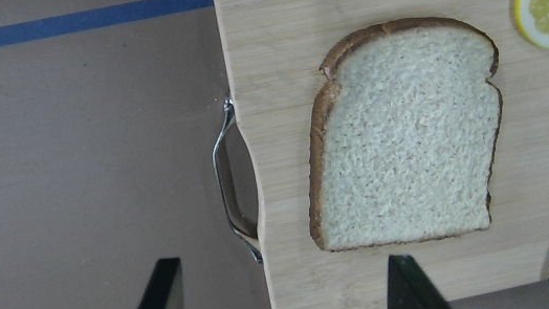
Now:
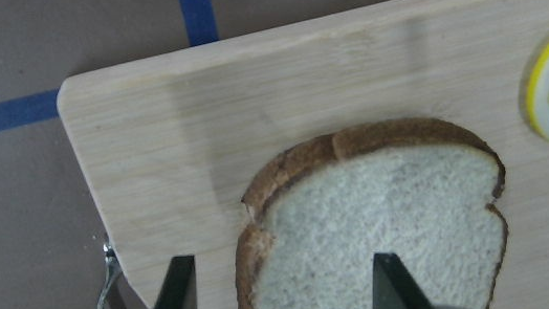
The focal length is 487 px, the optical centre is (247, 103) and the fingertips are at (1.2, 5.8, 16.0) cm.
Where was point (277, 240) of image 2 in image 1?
[343, 91]
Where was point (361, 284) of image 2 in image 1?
[398, 137]
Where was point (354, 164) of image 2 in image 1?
[396, 38]
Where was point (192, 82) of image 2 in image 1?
out of view
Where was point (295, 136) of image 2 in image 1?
[357, 24]
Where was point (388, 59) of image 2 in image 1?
out of view
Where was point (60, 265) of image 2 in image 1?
[190, 118]
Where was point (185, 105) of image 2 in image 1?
out of view
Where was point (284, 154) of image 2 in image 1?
[349, 35]
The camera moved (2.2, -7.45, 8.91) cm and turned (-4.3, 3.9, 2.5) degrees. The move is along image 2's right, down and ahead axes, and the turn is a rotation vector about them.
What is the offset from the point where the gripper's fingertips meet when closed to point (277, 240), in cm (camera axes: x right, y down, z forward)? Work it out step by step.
Match in image 1: (343, 91)
Lens distortion: small
With the camera's turn undone = (343, 91) rotated by (4.3, -3.9, -2.5) degrees = (308, 51)
Disparity in y = 51 - 240 = -189 px
Pixels from centre = 51 - 103 = -52 px
Depth = (focal length * move down - pixels from centre * move ahead) / disparity = (487 * (-7.45) - (-52) * 8.91) / (-189) = (-3628.15 - (-463.32)) / (-189) = -3164.83 / (-189) = 16.7 cm
Right of the camera = (x - centre x) * depth / focal length = (277 - 247) * 16.7 / 487 = 1.0 cm
Down from the camera = (y - centre y) * depth / focal length = (240 - 103) * 16.7 / 487 = 4.7 cm
From the fingertips = (right, down, depth) - fingertips = (1.0, 4.7, 16.7) - (1.2, 5.8, 16.0) = (-0.2, -1.1, 0.7) cm
Would the fingertips close on that exact spot? maybe
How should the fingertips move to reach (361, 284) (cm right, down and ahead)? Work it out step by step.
Match in image 1: (398, 137)
Lens distortion: small
With the camera's turn undone = (398, 137) rotated by (4.3, -3.9, -2.5) degrees = (363, 94)
Disparity in y = 94 - 284 = -190 px
Pixels from centre = 94 - 103 = -9 px
Depth = (focal length * move down - pixels from centre * move ahead) / disparity = (487 * (-7.45) - (-9) * 8.91) / (-190) = (-3628.15 - (-80.19)) / (-190) = -3547.96 / (-190) = 18.7 cm
Right of the camera = (x - centre x) * depth / focal length = (361 - 247) * 18.7 / 487 = 4.4 cm
Down from the camera = (y - centre y) * depth / focal length = (284 - 103) * 18.7 / 487 = 7.0 cm
From the fingertips = (right, down, depth) - fingertips = (4.4, 7.0, 18.7) - (1.2, 5.8, 16.0) = (3.2, 1.2, 2.7) cm
Would the fingertips close on that exact spot? no
